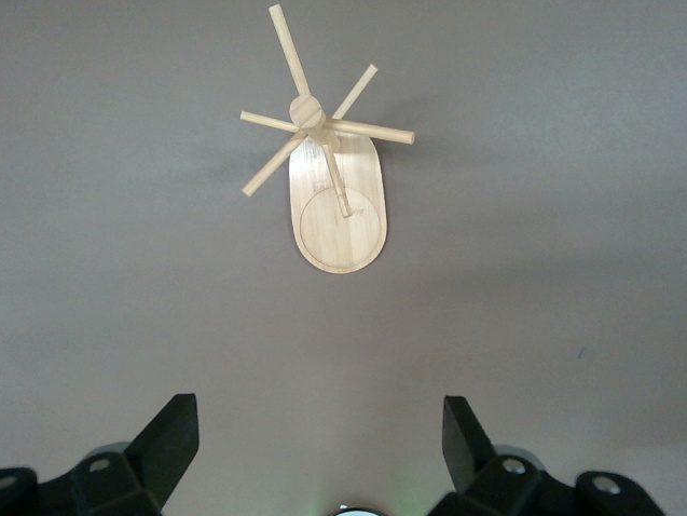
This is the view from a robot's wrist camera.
**Depth reading at the point at (x=218, y=268), in cm? No need to be exact. Say it as you would aloud.**
sixty-five centimetres

**How far from the camera would you say the point at (x=218, y=175) is, in cm? No need to be exact. Say it as you would aloud.**
sixty-two centimetres

**Please tell me the depth of the point at (x=346, y=220) as seen from the camera. Give it in cm. No need to be exact. Say it as you would aloud.**
sixty-two centimetres

**How far off is the point at (x=663, y=455) from whoever took this picture, in cm? No need to be exact. Say it as you would aloud.**
sixty-seven centimetres

